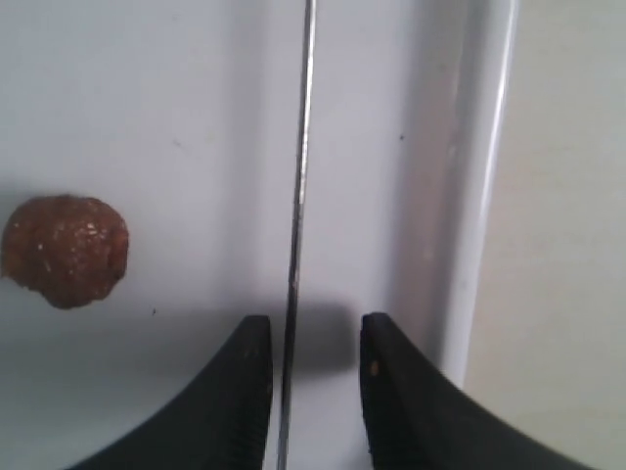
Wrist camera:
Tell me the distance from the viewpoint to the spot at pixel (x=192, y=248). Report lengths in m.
0.119m.
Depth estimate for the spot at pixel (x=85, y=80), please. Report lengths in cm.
10.9cm.
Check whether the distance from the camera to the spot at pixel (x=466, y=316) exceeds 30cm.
Nope.
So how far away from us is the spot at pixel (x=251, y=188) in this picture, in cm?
11.6cm.
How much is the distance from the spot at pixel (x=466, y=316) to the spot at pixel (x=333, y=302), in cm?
3.3cm.
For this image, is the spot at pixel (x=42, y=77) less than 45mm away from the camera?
Nope.
